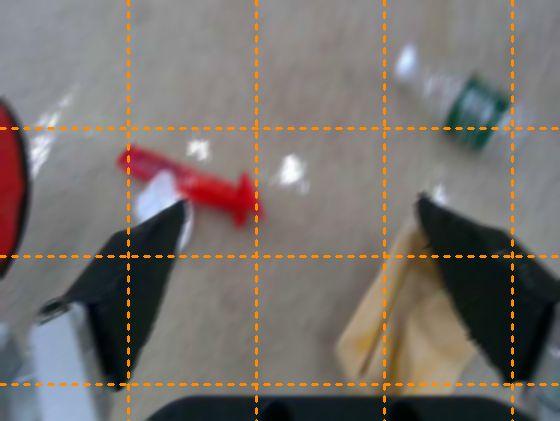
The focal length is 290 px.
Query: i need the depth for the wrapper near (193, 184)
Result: 15.1 in
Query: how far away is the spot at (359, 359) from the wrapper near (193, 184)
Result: 10.3 in
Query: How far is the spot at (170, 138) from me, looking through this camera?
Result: 17.9 in
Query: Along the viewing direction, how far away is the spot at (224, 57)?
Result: 20.1 in
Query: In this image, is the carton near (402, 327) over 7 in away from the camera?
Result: Yes
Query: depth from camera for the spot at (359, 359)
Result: 10.9 in
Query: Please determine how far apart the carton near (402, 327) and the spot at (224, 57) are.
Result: 17.0 in
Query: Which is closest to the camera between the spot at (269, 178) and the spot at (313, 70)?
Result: The spot at (269, 178)
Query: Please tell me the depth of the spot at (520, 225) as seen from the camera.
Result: 14.0 in
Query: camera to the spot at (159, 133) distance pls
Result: 18.1 in
